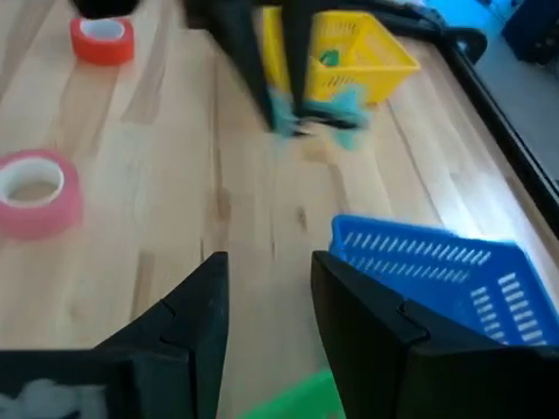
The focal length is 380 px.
* **range to pixel (70, 184) (cm):** 24.5
* **pixel (547, 125) observed depth (cm):** 242.1
* **pixel (86, 121) camera range (cm):** 31.2
* **measured depth of pixel (450, 207) (cm):** 38.7
